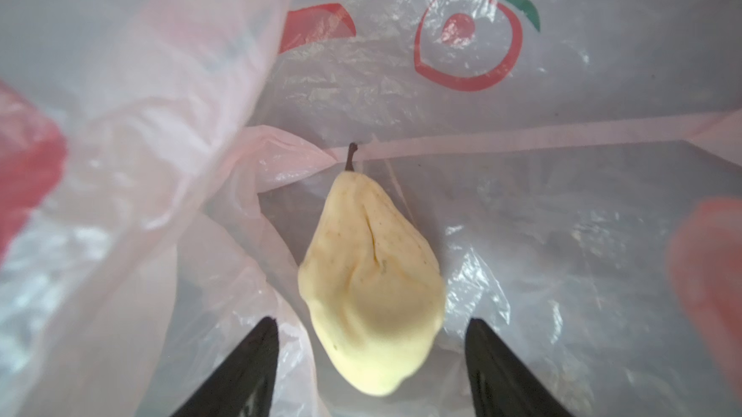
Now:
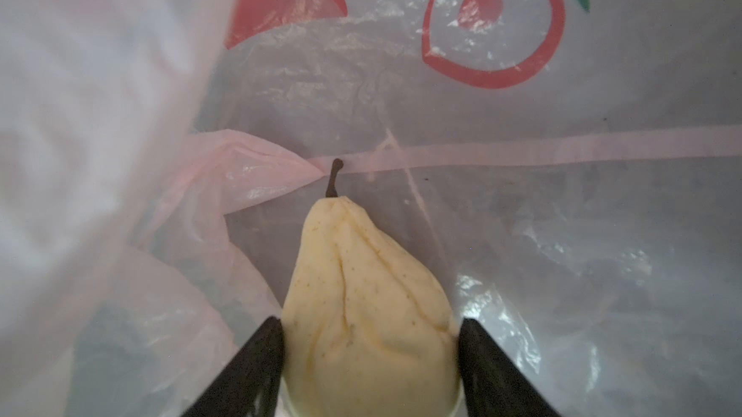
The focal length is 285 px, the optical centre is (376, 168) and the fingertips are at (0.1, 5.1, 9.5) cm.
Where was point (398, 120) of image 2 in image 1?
[396, 117]
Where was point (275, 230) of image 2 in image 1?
[297, 207]
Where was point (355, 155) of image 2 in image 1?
[363, 145]
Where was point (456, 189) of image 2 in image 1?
[443, 172]
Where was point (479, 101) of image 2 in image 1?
[459, 101]
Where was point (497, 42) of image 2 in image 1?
[471, 55]
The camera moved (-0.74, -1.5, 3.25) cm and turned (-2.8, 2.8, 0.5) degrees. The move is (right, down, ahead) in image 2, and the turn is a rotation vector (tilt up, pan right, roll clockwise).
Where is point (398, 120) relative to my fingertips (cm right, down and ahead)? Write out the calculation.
In image 1: (396, 117)
Lens distortion: small
With the camera's turn undone = (396, 117) rotated by (2.8, -2.8, -0.5) degrees = (382, 103)
Disparity in y = 103 - 120 = -17 px
Pixels from centre = 103 - 168 = -65 px
Depth = (focal length · move down - pixels from centre · move ahead) / disparity = (285 · (-1.5) - (-65) · 3.25) / (-17) = (-427.5 - (-211.25)) / (-17) = -216.25 / (-17) = 12.7 cm
Right of the camera ≈ 1.0 cm
Down from the camera ≈ -2.0 cm
From the fingertips = (right, down, depth) - fingertips = (1.0, -2.0, 12.7) - (0.1, 5.1, 9.5) = (0.9, -7.1, 3.2) cm
Between the fingers? no
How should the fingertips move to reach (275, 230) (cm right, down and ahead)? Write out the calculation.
In image 1: (297, 207)
Lens distortion: small
With the camera's turn undone = (297, 207) rotated by (2.8, -2.8, -0.5) degrees = (283, 194)
Disparity in y = 194 - 230 = -36 px
Pixels from centre = 194 - 168 = 26 px
Depth = (focal length · move down - pixels from centre · move ahead) / disparity = (285 · (-1.5) - 26 · 3.25) / (-36) = (-427.5 - 84.5) / (-36) = -512 / (-36) = 14.2 cm
Right of the camera ≈ -5.0 cm
Down from the camera ≈ 2.9 cm
From the fingertips = (right, down, depth) - fingertips = (-5.0, 2.9, 14.2) - (0.1, 5.1, 9.5) = (-5.1, -2.2, 4.7) cm
Between the fingers? no
